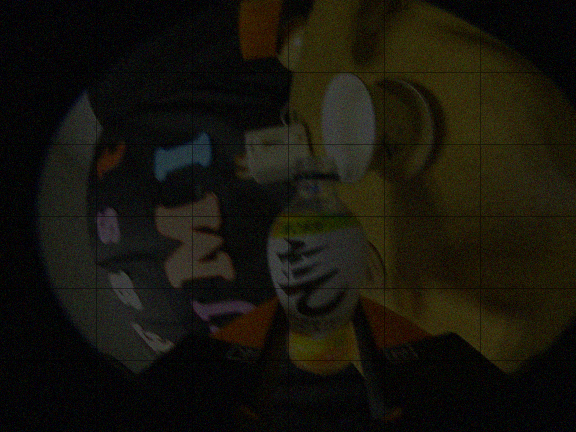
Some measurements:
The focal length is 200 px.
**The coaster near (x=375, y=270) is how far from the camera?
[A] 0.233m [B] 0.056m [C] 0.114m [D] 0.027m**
A

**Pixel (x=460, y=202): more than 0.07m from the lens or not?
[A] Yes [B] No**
A

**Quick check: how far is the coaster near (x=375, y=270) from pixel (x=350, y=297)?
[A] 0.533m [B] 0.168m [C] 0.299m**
B

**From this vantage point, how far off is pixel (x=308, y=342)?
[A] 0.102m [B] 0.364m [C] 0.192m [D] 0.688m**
A

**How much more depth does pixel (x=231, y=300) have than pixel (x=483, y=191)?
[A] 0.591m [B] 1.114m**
A

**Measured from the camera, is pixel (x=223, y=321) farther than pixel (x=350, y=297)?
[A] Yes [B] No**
A

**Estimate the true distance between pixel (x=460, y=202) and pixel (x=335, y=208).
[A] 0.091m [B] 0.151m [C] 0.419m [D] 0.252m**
A

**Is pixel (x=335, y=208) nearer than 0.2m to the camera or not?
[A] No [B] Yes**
B

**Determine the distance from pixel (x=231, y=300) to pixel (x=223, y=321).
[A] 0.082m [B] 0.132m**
B

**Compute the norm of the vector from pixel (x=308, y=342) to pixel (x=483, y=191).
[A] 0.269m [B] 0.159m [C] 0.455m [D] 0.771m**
B

